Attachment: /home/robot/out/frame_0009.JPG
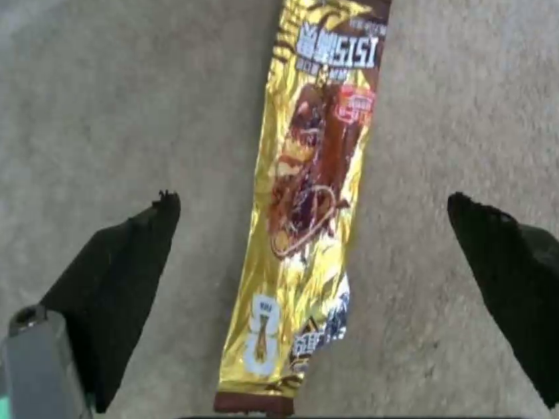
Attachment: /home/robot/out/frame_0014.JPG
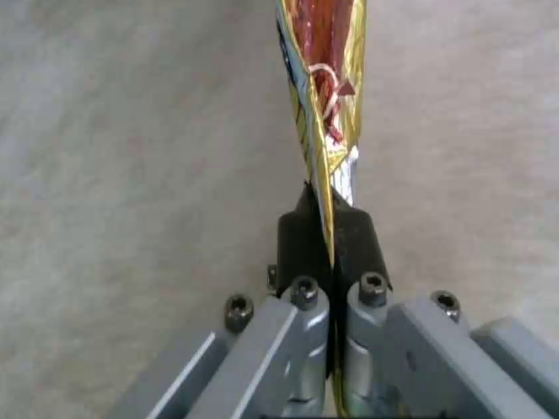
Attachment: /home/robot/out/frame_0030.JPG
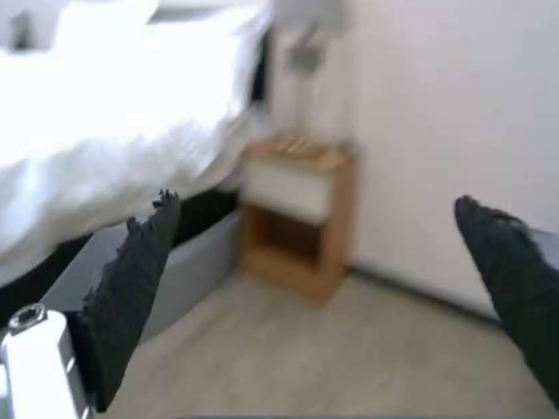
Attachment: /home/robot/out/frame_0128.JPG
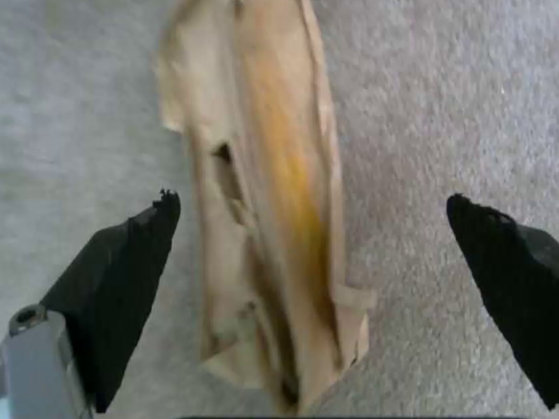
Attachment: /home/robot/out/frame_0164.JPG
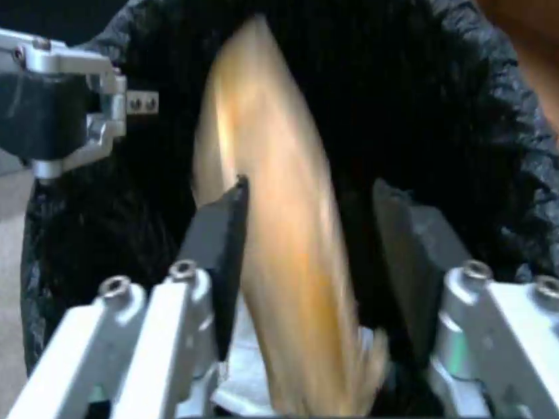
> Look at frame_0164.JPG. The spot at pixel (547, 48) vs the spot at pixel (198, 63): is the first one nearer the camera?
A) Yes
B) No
B)
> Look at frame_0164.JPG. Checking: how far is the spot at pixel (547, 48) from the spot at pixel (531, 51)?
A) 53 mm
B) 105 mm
A)
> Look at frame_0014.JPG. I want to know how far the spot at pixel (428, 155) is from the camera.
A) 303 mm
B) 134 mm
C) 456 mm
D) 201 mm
D)
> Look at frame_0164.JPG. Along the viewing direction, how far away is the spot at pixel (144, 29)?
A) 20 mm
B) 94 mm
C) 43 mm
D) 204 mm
D)
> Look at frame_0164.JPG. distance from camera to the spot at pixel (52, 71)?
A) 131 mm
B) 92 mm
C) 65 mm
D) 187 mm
A)
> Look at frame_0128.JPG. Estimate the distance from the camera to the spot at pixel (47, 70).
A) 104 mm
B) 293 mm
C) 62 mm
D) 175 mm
D)
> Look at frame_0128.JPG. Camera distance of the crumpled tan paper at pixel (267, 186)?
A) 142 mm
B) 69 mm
A)
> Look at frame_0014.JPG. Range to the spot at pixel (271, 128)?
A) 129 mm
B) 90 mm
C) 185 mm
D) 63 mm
C)
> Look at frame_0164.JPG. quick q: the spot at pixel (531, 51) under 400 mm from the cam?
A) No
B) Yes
A)
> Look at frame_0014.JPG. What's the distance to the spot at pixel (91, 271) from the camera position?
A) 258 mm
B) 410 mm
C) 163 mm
C)
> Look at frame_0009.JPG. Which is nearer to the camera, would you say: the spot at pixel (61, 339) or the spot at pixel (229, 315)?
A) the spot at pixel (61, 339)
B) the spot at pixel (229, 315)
A)
